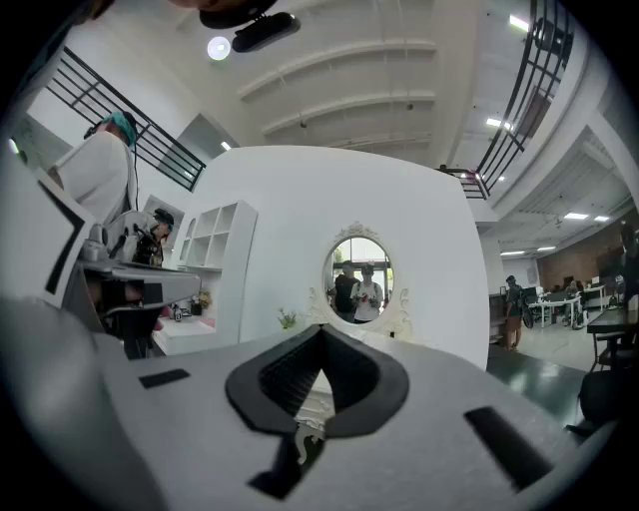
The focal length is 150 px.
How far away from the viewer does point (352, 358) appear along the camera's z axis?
2.83 inches

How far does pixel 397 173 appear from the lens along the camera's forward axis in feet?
3.54

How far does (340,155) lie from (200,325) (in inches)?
78.77

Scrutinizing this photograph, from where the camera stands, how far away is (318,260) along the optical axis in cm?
108.0

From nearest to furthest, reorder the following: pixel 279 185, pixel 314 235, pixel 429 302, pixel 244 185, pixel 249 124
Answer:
pixel 429 302 < pixel 314 235 < pixel 279 185 < pixel 244 185 < pixel 249 124

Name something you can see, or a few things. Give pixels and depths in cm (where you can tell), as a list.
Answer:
- oval mirror [358,279]
- curved white wall [300,220]: 124.2 cm
- small green plant [288,319]: 94.9 cm

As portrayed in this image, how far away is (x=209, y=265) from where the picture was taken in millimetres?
1167

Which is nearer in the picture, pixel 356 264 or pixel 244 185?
pixel 356 264

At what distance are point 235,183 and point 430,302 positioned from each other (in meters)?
2.48

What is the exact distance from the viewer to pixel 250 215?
4.543 feet

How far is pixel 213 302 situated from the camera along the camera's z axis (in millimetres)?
1313

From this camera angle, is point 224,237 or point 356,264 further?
point 224,237

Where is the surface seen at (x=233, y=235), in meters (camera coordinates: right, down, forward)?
(-0.764, -0.158, 1.196)

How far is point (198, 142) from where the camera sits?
2.74m

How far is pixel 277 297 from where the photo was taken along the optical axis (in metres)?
1.13

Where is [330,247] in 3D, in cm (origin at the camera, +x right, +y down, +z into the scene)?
(6.9, -4.3, 104.4)

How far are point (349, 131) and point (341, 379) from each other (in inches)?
198.20

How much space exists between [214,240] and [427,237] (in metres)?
1.77
